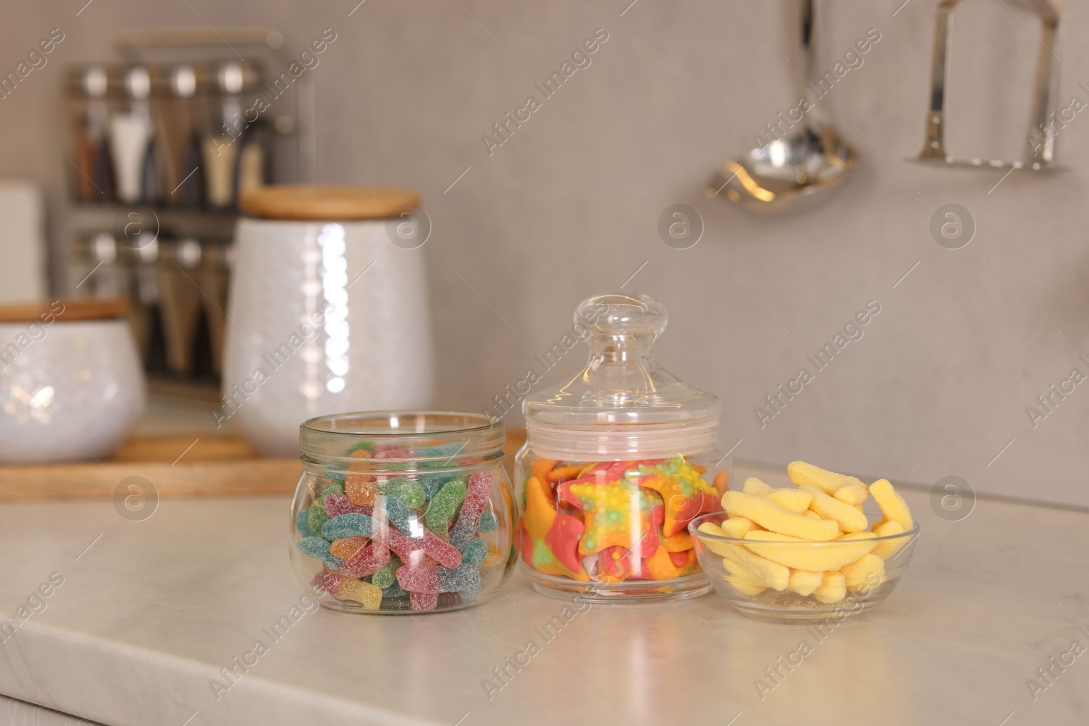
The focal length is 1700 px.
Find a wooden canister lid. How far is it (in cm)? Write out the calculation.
Position in the image: (326, 201)
Edges: (239, 201), (417, 201)
Size in the image = 417 - 239 = 178 px
Actual size ~ 12.4 cm
Distance from the camera = focal length * actual size / size in the image = 1700 * 12.4 / 178 = 118.4 cm
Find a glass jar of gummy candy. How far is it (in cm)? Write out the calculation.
Position in the image: (618, 466)
Edges: (609, 601), (631, 296)
Size in the image = sqrt((631 - 609)**2 + (601 - 296)**2) = 306 px
Actual size ~ 15.8 cm
Distance from the camera = focal length * actual size / size in the image = 1700 * 15.8 / 306 = 87.8 cm
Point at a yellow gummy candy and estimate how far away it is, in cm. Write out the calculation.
Position in the image: (809, 550)
Edges: (745, 546), (871, 551)
Size in the image = sqrt((871 - 745)**2 + (551 - 546)**2) = 126 px
Actual size ~ 6.1 cm
Distance from the camera = focal length * actual size / size in the image = 1700 * 6.1 / 126 = 82.3 cm
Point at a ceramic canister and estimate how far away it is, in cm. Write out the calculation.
Position in the image: (324, 310)
Edges: (280, 454), (361, 188)
Size in the image = sqrt((361 - 280)**2 + (454 - 188)**2) = 278 px
Actual size ~ 19.2 cm
Distance from the camera = focal length * actual size / size in the image = 1700 * 19.2 / 278 = 117.4 cm
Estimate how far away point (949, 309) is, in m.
1.099
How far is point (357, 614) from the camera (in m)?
0.864
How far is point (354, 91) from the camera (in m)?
1.434
